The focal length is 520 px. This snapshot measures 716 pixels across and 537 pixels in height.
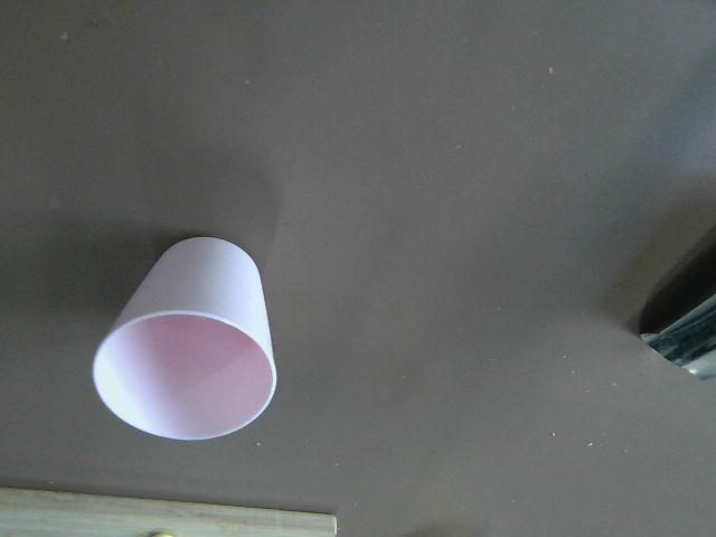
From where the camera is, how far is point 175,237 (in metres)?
0.280

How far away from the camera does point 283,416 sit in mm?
364

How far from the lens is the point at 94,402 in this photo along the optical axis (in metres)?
0.336

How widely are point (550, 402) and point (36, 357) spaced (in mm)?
351

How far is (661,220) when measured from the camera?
1.019ft

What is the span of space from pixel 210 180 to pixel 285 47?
0.250 feet

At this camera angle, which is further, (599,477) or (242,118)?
(599,477)

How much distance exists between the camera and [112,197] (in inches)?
10.39

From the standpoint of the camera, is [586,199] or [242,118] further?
[586,199]

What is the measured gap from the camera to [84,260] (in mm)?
281

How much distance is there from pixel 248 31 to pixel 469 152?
0.405 ft

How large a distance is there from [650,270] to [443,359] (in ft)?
0.472

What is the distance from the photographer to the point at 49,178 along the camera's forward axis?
25.5 cm

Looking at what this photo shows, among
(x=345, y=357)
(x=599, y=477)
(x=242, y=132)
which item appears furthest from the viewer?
(x=599, y=477)

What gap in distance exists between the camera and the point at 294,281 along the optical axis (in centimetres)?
30.4

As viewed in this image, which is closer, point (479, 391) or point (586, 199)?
point (586, 199)

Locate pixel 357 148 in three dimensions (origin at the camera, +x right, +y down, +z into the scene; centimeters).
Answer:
(-0.1, -6.1, 26.4)

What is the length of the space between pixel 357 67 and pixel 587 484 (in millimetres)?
408

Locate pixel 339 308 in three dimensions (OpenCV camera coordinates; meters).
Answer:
(-0.012, 0.026, 0.318)

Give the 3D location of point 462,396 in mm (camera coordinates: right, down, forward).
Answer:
(74, 94, 373)

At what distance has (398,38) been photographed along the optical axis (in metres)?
0.238

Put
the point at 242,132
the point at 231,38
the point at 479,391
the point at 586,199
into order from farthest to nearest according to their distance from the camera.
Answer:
the point at 479,391 → the point at 586,199 → the point at 242,132 → the point at 231,38

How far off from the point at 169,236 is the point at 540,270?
0.219 m
